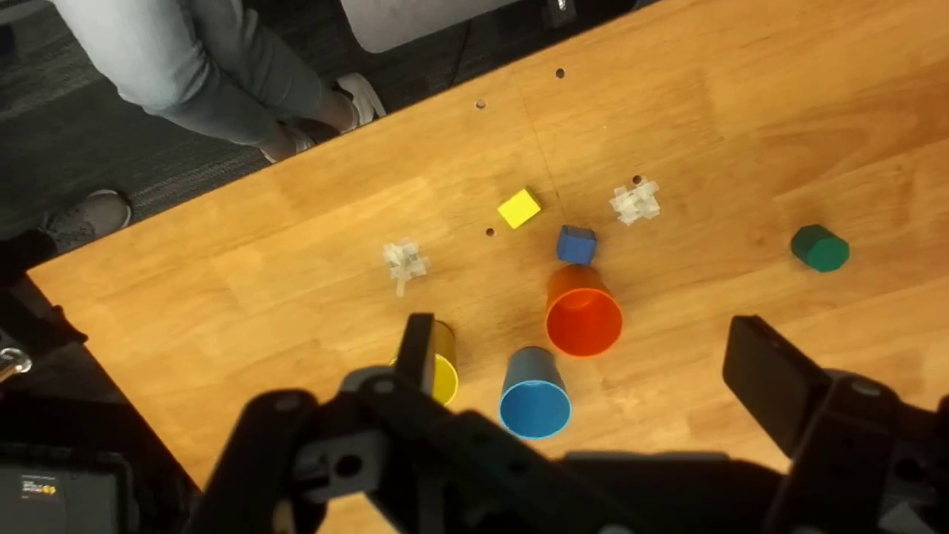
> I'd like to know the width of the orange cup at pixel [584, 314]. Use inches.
3.1 inches
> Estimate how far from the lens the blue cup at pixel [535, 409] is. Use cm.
63.0 centimetres
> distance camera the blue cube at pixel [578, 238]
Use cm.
54.9 centimetres
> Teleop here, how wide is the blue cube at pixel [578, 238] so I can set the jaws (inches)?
1.5 inches
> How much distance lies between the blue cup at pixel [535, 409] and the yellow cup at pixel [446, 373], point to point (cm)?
11.1 centimetres
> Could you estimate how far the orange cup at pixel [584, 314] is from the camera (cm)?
60.5 centimetres
